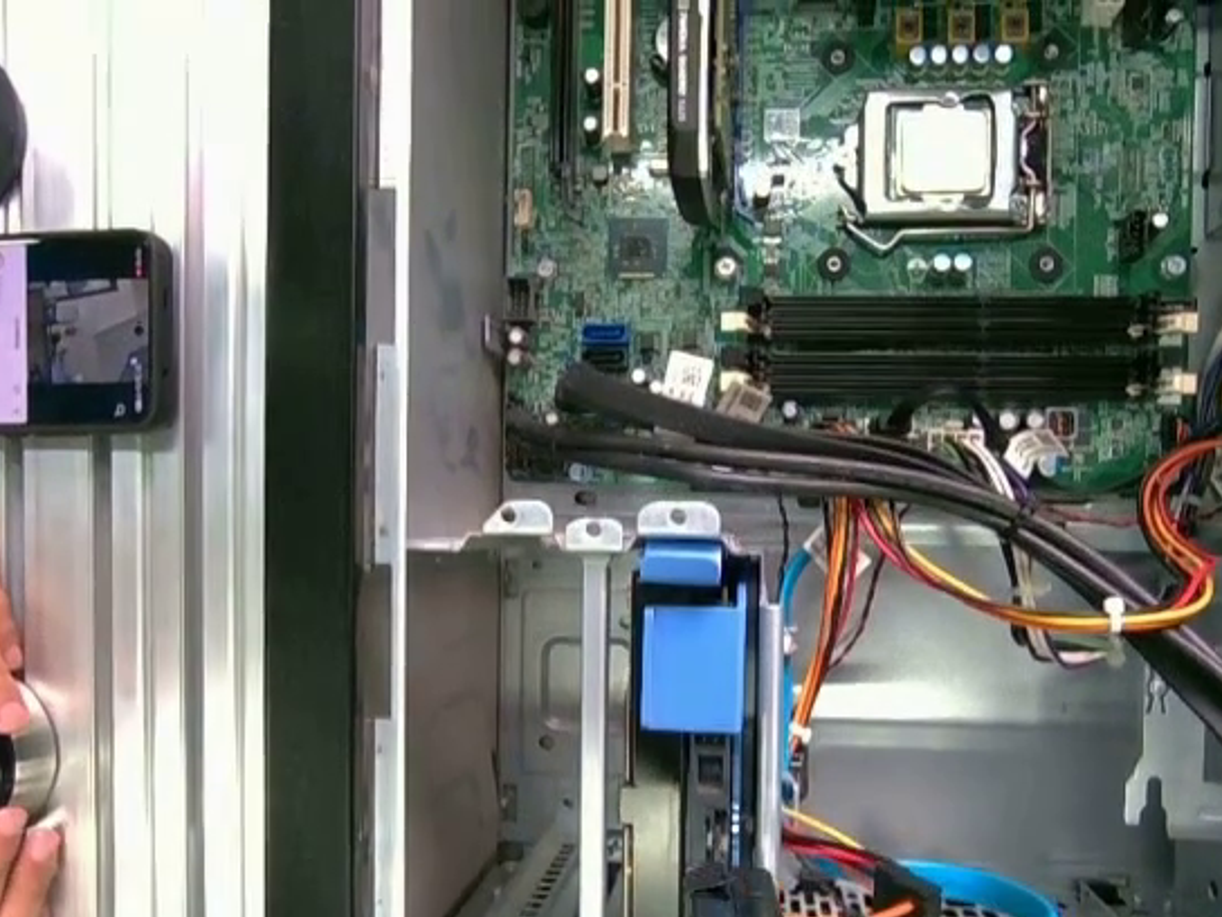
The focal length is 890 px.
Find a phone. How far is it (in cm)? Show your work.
Position in the image: (64, 313)
Edge pixels: (66, 232), (66, 432)
Size in pixels = 432 - 232 = 200 px
True size ~ 8.0 cm
Distance from the camera = focal length * true size / size in pixels = 890 * 8.0 / 200 = 35.6 cm
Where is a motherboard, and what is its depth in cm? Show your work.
Position in the image: (897, 219)
Edge pixels: (508, 232), (1191, 246)
Size in pixels = sqrt((1191 - 508)**2 + (246 - 232)**2) = 683 px
True size ~ 24.7 cm
Distance from the camera = focal length * true size / size in pixels = 890 * 24.7 / 683 = 32.2 cm
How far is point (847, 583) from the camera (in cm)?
27.3
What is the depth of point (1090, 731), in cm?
33.5
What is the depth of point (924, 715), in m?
0.339
